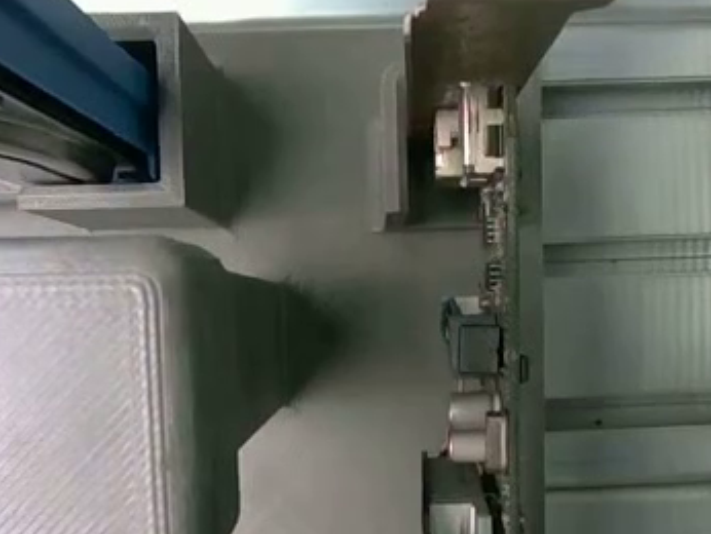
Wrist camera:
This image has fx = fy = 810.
Query: how far is it the gpu at [492, 465] to the point at [235, 11]
[A] 7 cm [B] 14 cm
Result: B
Query: Please report the distance between the lens and the gpu at [492, 465].
[A] 25 cm [B] 12 cm [C] 50 cm
Result: B
Query: how far away is the point at [303, 111] from the camera in this shot
[A] 20 cm [B] 41 cm [C] 81 cm [D] 162 cm
Result: A
Query: Say whether the grey tray at [342, 366] is located less than 28 cm from the camera that shot this.
[A] Yes [B] No
Result: A
